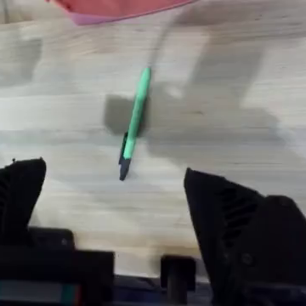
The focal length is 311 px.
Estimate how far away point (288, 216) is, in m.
0.125
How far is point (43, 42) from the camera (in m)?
0.372
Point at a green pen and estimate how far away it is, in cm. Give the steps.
Position in the image: (133, 122)
Opposite edges: (119, 179), (147, 67)
Apparent span = √((147 - 119)² + (179 - 67)²) = 115 px
True span ≈ 14.5 cm
Depth = focal length × true span / apparent span = 311 × 14.5 / 115 = 39.2 cm
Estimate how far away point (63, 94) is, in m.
0.390
